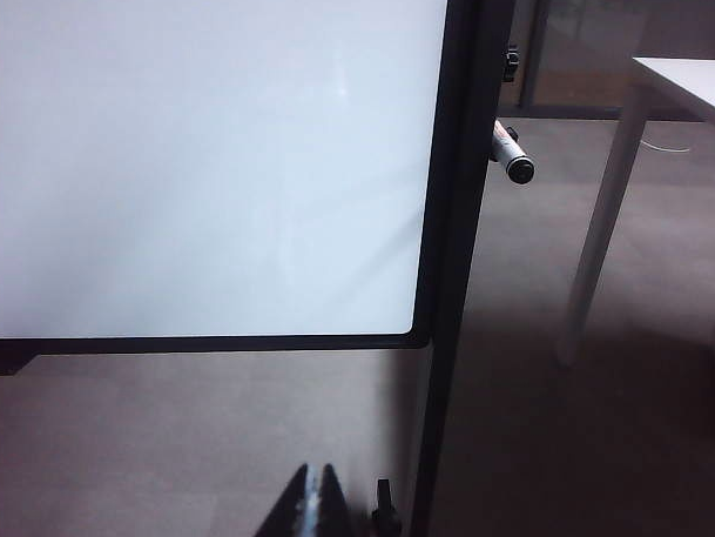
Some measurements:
(1) If you stretched a string from the pale leg at (595, 242) straight to the white table at (688, 74), how long would it be?
Solution: 38.7cm
(2) If you stretched a string from the surface at (568, 106) straight to the small black knob at (386, 507), how long would it be?
Solution: 277.7cm
(3) If you stretched a string from the surface at (264, 180) straight to the surface at (163, 181), how long would it be?
Solution: 6.8cm
